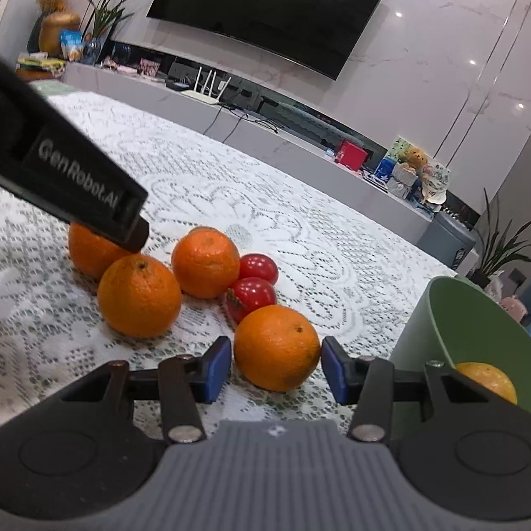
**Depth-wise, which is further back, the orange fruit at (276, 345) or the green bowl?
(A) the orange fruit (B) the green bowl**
(B) the green bowl

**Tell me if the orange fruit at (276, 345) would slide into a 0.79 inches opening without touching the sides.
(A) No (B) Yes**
(A) No

